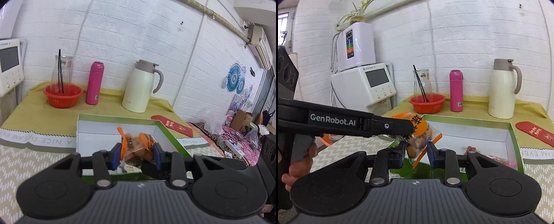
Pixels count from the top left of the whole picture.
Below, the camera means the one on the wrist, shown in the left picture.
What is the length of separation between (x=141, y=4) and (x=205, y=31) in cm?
49.9

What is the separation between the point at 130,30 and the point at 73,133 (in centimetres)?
55.4

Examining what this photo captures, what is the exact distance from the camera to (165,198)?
0.159 feet

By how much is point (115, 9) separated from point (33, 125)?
62.6cm

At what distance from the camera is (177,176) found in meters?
0.065

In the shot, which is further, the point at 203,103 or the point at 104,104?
the point at 203,103

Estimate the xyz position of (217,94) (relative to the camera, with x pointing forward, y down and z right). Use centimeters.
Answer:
(104.4, -19.2, 70.6)

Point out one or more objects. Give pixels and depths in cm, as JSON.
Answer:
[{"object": "green box", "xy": [172, 138], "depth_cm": 39.6}]

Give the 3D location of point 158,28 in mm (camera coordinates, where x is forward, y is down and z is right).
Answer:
(595, -486, 88)

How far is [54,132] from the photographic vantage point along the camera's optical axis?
0.325 m

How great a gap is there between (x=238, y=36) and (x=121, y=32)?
113.5 centimetres

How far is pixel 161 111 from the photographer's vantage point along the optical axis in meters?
0.775

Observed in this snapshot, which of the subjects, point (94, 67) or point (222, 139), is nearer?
point (94, 67)

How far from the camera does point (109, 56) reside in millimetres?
590

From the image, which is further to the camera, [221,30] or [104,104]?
[221,30]

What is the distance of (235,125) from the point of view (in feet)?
4.221

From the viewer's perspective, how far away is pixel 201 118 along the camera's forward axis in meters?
1.107

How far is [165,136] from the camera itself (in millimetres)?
431
